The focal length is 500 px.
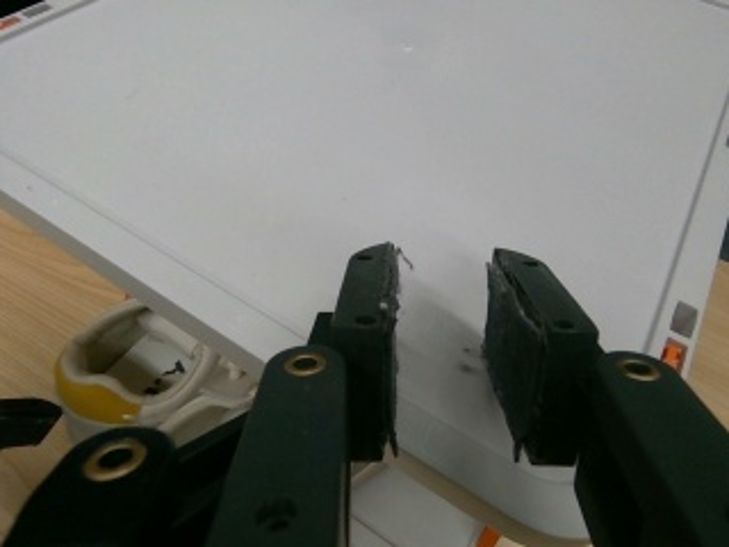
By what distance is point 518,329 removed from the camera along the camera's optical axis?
0.260ft

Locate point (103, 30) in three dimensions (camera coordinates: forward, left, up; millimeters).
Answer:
(186, 94, 88)

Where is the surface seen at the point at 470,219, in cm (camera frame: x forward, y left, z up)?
(13.5, -2.9, 1.5)

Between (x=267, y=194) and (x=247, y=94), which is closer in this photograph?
(x=267, y=194)

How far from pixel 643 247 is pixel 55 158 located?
165mm

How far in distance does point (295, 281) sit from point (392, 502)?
16.1 centimetres

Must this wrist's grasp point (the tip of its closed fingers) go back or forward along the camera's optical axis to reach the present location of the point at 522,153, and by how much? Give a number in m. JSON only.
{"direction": "forward", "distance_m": 0.040}

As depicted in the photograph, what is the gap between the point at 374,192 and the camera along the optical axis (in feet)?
0.46

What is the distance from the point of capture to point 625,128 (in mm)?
159

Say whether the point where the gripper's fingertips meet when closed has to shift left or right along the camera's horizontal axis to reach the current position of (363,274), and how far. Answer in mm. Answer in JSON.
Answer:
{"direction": "left", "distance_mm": 18}

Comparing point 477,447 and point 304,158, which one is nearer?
point 477,447

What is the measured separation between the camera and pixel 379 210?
13.6cm

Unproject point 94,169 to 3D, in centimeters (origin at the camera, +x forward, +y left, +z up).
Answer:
(14.3, 7.5, 2.9)

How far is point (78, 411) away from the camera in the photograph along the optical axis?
0.662 ft

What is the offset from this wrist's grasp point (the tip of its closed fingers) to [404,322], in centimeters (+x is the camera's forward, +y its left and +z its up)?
(0.4, 0.8, -0.3)

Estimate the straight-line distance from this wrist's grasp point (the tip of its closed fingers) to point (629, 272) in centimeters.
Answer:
5.4

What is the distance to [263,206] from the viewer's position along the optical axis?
13.6 cm

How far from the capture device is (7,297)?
0.32 m

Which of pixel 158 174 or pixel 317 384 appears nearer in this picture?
pixel 317 384

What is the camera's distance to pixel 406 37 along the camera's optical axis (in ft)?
0.62

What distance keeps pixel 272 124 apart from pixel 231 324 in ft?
0.24

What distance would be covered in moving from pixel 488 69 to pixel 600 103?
0.04 m

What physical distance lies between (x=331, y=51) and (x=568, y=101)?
87 millimetres

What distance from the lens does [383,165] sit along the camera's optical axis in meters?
0.15

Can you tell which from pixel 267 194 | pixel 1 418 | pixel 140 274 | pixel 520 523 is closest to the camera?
pixel 520 523

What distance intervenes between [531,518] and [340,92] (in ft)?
0.45

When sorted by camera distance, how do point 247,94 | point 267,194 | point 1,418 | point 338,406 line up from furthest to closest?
point 1,418, point 247,94, point 267,194, point 338,406
